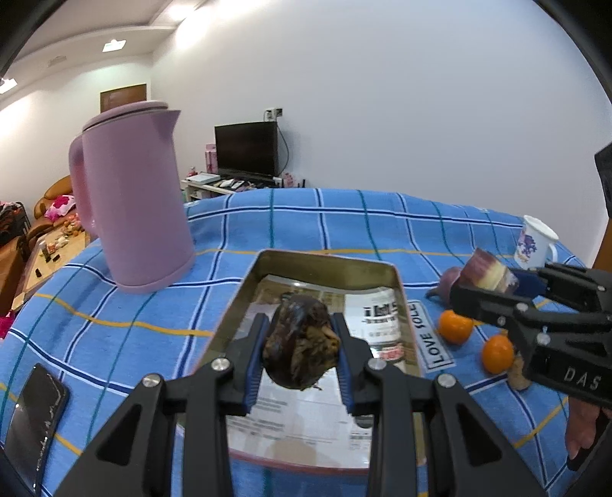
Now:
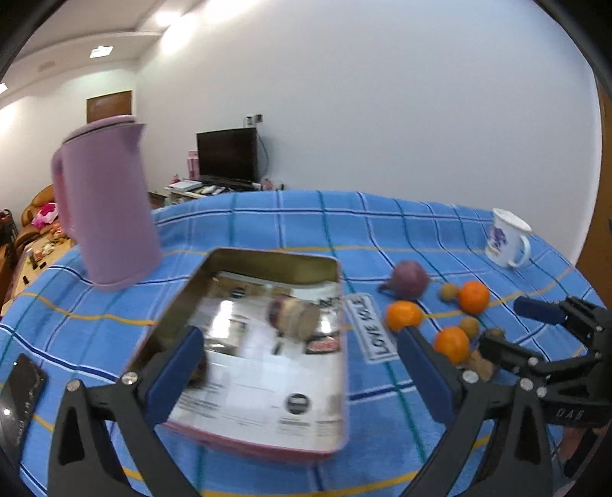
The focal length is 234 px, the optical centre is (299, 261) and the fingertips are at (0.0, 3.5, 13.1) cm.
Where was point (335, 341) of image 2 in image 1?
[396, 350]
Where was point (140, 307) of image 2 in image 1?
[177, 314]
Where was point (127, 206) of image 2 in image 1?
[158, 198]
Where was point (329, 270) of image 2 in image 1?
[383, 276]
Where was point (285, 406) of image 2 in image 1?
[353, 420]
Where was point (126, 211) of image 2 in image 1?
[158, 205]
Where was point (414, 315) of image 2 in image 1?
[466, 322]
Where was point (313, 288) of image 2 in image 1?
[367, 294]
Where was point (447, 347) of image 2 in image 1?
[495, 355]
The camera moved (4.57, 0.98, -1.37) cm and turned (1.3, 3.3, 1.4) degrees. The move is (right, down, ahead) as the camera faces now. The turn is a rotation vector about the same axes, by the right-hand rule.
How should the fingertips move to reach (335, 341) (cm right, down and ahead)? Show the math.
Same point in image 1: (396, 350)
Lens distortion: too large to triangulate
Estimated depth ≈ 20.8 cm
Right of the camera ≈ 3.3 cm
Down from the camera ≈ 7.5 cm
Offset = (right, down, depth) - fingertips = (3.3, 7.5, 20.8) - (0.0, 3.5, 13.1) = (3.3, 4.0, 7.7) cm
Between the fingers? no
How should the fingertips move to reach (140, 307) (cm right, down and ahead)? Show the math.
Same point in image 1: (177, 314)
Lens distortion: too large to triangulate
Estimated depth ≈ 22.8 cm
Right of the camera ≈ -18.9 cm
Down from the camera ≈ 5.5 cm
Offset = (right, down, depth) - fingertips = (-18.9, 5.5, 22.8) - (0.0, 3.5, 13.1) = (-18.9, 2.0, 9.7) cm
Between the fingers? no
